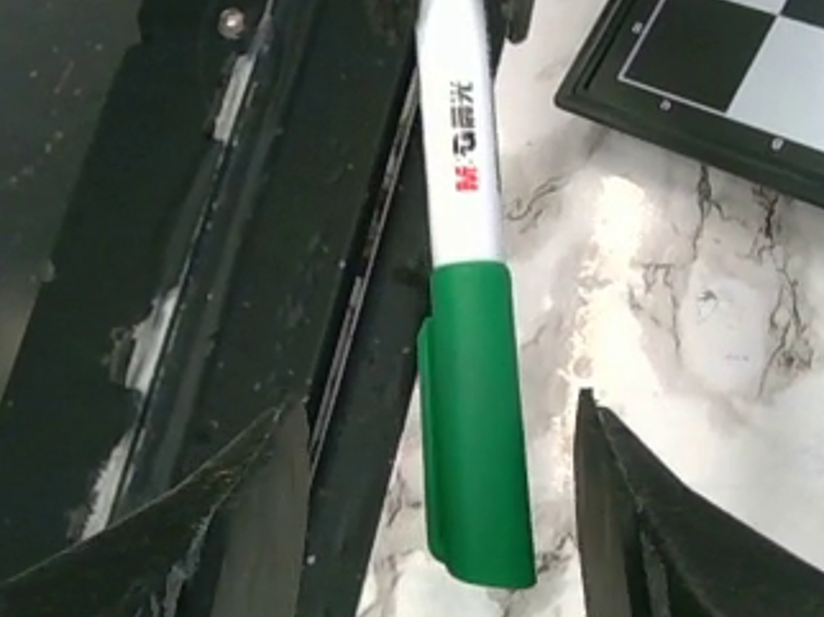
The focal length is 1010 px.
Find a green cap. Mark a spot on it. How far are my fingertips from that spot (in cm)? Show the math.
Where the fingertips would meet: pixel (441, 435), depth ~ 14.9 cm
Green cap: pixel (479, 515), depth ~ 12.4 cm
Ahead = object depth - fingertip depth = 12.4 - 14.9 = -2.5 cm
Right of the fingertips ~ 0.6 cm
Down from the fingertips ~ 0.7 cm
Total distance = sqrt(ahead**2 + right**2 + down**2) = sqrt((-2.5)**2 + 0.6**2 + 0.7**2) = 2.7 cm
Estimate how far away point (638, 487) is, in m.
0.107
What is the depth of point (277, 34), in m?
0.383
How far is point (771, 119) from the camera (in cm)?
29.0
